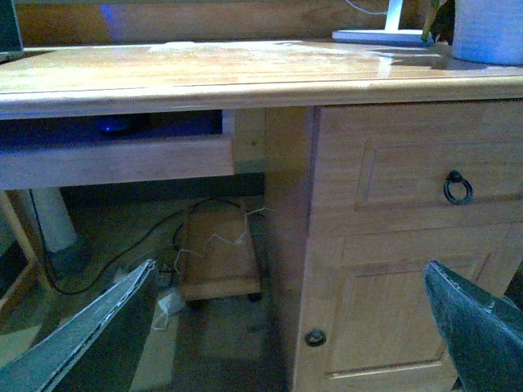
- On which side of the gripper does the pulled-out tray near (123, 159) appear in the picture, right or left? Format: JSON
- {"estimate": "left"}
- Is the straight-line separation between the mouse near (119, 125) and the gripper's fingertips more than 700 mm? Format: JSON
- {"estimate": false}
